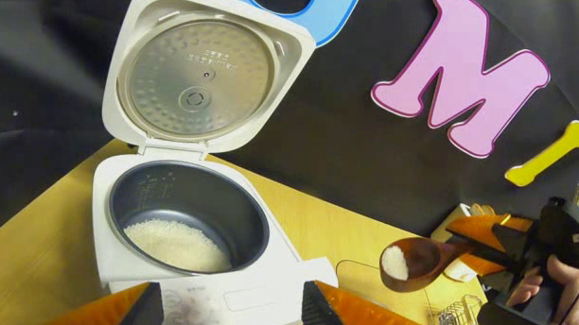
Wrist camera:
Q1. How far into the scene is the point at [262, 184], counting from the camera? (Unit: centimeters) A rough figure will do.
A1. The camera is 77 cm from the point at [262, 184].

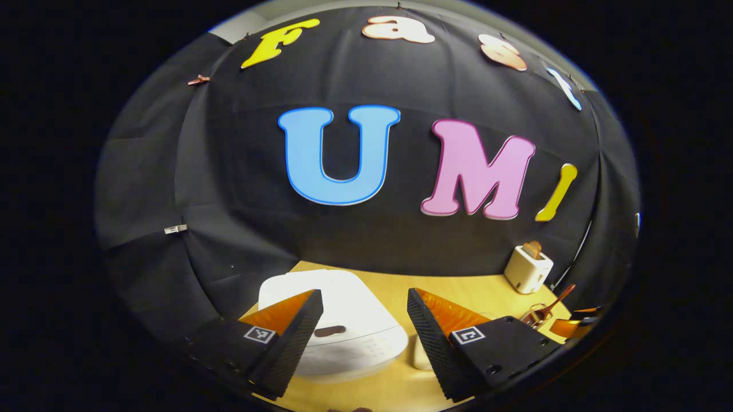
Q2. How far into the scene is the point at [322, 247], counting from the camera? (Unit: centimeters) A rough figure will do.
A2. The camera is 64 cm from the point at [322, 247].

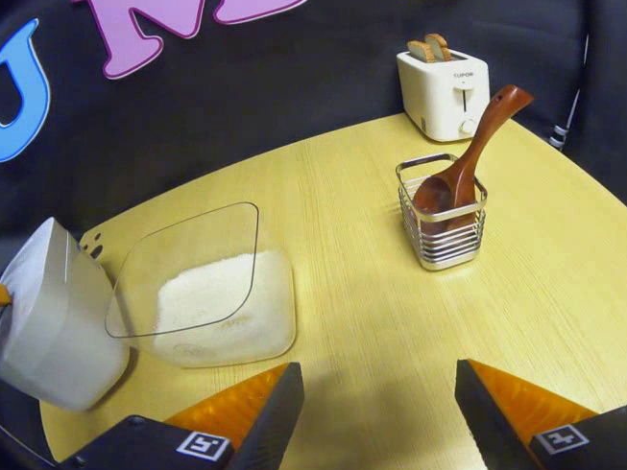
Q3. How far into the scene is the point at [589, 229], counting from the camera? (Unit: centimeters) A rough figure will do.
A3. The camera is 27 cm from the point at [589, 229].

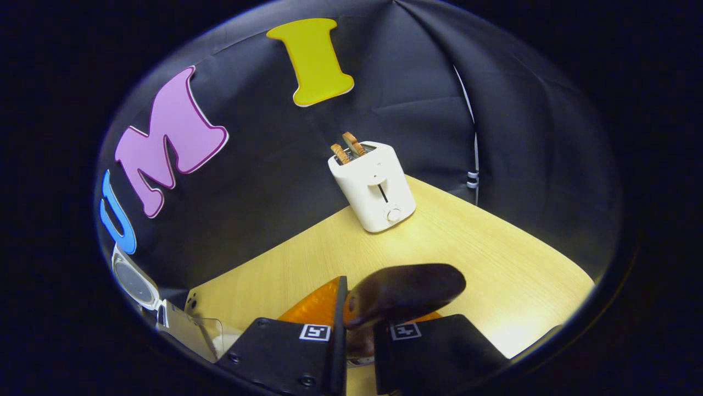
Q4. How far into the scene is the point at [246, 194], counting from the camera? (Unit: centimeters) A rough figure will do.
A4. The camera is 37 cm from the point at [246, 194].

